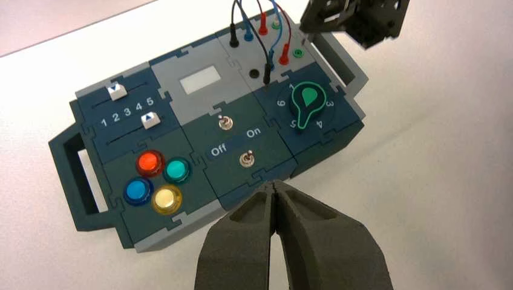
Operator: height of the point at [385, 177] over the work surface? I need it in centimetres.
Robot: 0.0 centimetres.
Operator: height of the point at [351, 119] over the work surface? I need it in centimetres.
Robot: 8.8 centimetres.
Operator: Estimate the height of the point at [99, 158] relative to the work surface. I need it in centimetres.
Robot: 8.7 centimetres.
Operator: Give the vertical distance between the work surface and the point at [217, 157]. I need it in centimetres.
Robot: 8.8 centimetres.
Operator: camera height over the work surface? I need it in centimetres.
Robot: 38.1 centimetres.
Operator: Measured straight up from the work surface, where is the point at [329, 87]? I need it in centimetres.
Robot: 8.8 centimetres.
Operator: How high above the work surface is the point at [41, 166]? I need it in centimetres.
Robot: 0.0 centimetres.
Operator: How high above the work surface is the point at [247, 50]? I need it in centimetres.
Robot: 8.8 centimetres.
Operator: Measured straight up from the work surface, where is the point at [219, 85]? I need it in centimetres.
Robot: 8.8 centimetres.
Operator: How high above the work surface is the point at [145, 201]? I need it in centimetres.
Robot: 9.0 centimetres.
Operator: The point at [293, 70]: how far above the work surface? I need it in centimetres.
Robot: 8.8 centimetres.
